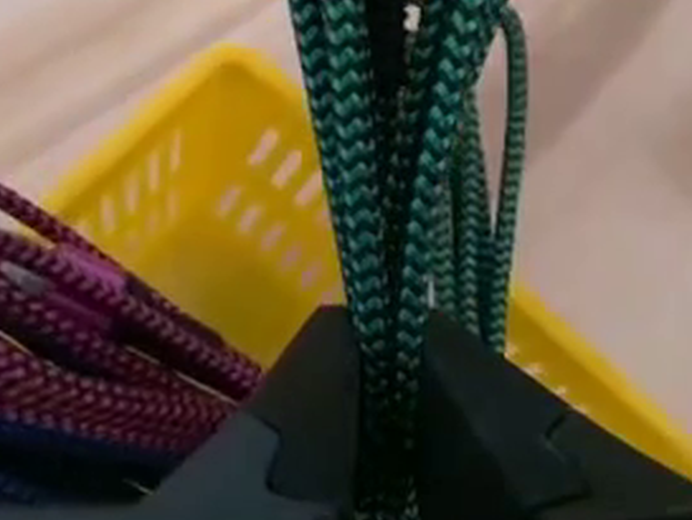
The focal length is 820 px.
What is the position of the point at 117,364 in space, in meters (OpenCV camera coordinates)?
(-0.032, 0.014, 0.114)

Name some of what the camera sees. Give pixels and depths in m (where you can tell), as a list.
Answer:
- coiled green braided USB cable (404, 49)
- yellow basket (188, 163): 0.190 m

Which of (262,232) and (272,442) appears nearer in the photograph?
(272,442)

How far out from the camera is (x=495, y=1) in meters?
0.088

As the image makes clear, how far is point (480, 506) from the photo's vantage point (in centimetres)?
7.1

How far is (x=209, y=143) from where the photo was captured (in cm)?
18.8

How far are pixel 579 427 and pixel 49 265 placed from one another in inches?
2.83

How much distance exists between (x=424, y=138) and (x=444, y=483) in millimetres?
35

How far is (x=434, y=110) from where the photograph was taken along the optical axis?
0.087 m

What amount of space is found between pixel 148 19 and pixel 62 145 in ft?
0.158

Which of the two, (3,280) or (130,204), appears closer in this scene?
(3,280)

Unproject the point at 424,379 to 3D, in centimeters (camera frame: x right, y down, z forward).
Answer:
(0.8, 1.2, 8.7)

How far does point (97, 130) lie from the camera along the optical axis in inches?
8.45

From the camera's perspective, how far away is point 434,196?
0.295 feet

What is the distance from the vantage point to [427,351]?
0.297 feet

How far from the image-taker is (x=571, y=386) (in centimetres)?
18.0

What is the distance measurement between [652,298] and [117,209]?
0.581ft
